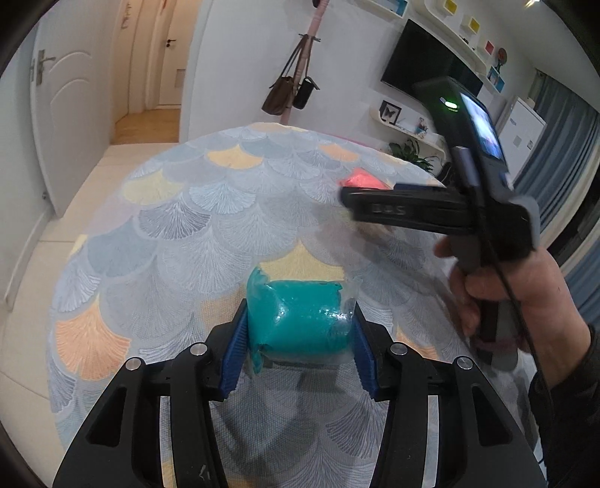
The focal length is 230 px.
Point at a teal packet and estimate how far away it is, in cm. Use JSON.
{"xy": [296, 321], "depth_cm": 9.1}
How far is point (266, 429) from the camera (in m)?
0.08
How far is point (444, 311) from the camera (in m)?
0.15
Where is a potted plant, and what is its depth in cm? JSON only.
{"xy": [409, 151], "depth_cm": 183.9}
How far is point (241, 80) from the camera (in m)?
1.23
